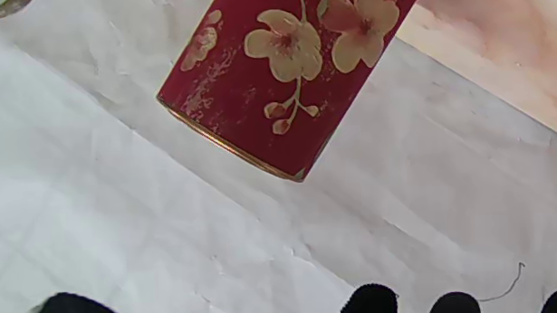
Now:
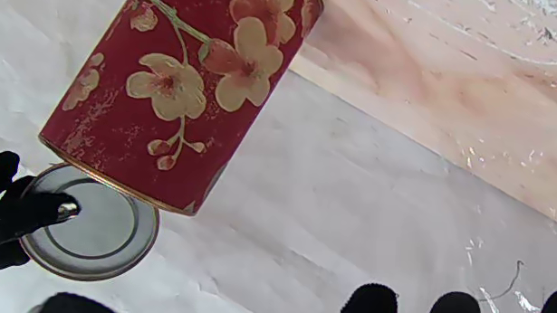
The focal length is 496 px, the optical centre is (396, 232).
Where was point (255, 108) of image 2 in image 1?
[368, 69]
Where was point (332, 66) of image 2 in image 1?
[436, 25]
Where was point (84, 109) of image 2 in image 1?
[203, 70]
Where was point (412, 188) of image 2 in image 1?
[512, 159]
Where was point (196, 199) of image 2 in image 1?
[306, 165]
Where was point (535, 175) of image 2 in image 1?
out of view
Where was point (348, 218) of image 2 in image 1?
[443, 188]
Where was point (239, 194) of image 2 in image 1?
[333, 161]
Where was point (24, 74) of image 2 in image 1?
[130, 37]
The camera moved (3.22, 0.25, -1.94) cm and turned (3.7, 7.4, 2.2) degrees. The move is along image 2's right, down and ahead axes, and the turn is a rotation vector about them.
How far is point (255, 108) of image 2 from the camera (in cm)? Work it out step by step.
In image 1: (368, 69)
Lens distortion: small
With the camera's turn undone = (368, 69) rotated by (-3.7, -7.4, -2.2) degrees = (298, 104)
Parallax in x = 298 − 255 = 43 px
Pixels from centre = 298 − 396 = -98 px
Depth = (focal length × move right − pixels from centre × move ahead) / parallax = (496 × 3.22 − (-98) × (-1.94)) / 43 = (1597.12 − 190.12) / 43 = 1407 / 43 = 32.7 cm
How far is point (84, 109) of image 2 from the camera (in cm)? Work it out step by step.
In image 1: (203, 70)
Lens distortion: small
With the camera's turn undone = (203, 70) rotated by (-3.7, -7.4, -2.2) degrees = (124, 105)
Parallax in x = 124 − 84 = 40 px
Pixels from centre = 124 − 396 = -272 px
Depth = (focal length × move right − pixels from centre × move ahead) / parallax = (496 × 3.22 − (-272) × (-1.94)) / 40 = (1597.12 − 527.68) / 40 = 1069.44 / 40 = 26.7 cm
